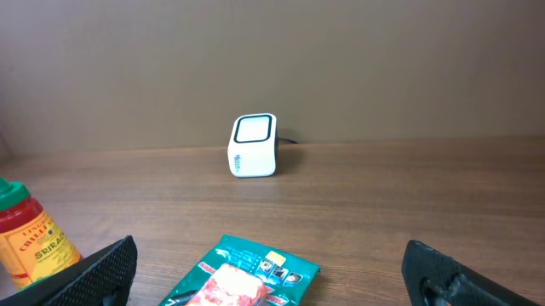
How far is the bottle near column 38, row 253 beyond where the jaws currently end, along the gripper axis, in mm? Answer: 130 mm
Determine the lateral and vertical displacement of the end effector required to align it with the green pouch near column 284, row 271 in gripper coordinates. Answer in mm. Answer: right 15 mm and down 167 mm
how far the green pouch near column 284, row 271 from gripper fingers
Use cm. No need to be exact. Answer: 22 cm
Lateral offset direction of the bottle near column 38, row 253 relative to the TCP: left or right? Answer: left
